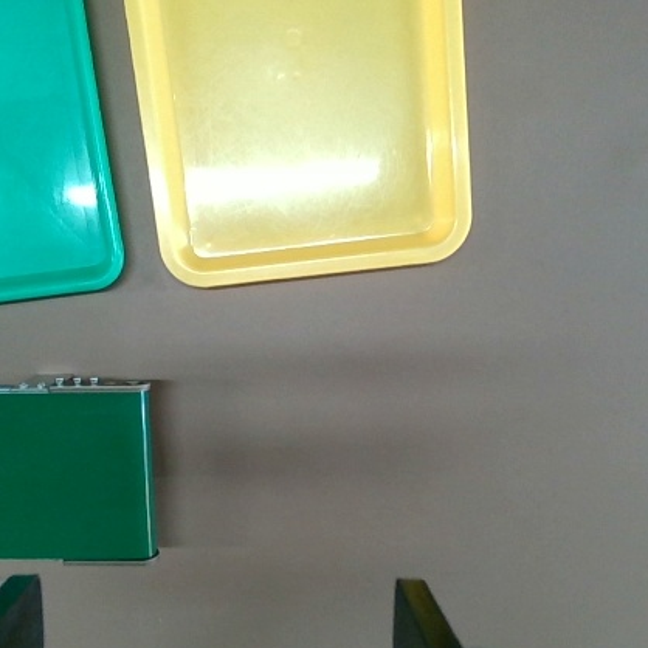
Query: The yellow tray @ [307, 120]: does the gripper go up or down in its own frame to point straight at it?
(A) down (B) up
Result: B
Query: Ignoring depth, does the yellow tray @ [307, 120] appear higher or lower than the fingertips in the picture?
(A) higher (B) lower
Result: A
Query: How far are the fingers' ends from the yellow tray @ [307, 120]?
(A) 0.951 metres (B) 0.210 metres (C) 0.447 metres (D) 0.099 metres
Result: C
